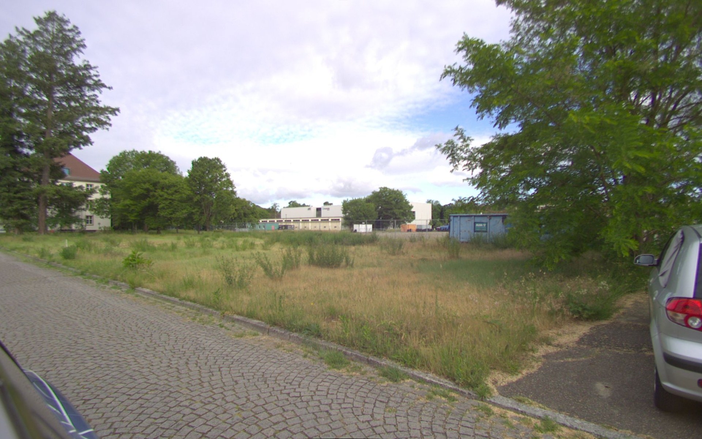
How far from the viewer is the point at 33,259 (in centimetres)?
1866

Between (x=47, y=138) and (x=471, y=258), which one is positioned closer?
(x=471, y=258)

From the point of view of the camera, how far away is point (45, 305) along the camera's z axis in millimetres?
7179

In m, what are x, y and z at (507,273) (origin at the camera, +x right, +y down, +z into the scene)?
(3.89, 1.30, 8.75)

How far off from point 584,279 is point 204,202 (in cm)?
5374

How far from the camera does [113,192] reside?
247ft

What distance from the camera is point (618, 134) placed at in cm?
544

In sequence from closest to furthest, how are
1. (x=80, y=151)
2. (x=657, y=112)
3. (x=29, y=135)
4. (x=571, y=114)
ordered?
(x=571, y=114), (x=657, y=112), (x=29, y=135), (x=80, y=151)

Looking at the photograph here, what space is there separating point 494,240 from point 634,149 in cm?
1190

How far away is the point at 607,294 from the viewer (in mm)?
5932

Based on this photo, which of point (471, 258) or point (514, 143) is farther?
point (471, 258)

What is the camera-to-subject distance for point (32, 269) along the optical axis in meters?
14.2

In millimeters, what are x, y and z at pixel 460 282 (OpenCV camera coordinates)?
(2612, 1425, 8277)

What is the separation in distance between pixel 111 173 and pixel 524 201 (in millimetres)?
83962

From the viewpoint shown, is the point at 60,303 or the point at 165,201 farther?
the point at 165,201

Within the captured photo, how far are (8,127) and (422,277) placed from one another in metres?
55.8

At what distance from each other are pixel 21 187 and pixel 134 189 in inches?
619

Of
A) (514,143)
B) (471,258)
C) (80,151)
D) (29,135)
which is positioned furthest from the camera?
(80,151)

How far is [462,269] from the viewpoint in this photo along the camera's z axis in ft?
32.6

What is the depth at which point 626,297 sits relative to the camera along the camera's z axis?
625cm

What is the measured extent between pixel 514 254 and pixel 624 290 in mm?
6005

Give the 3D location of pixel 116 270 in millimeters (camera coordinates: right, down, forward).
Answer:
(-7365, 1616, 11716)

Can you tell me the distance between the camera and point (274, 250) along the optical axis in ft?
74.4
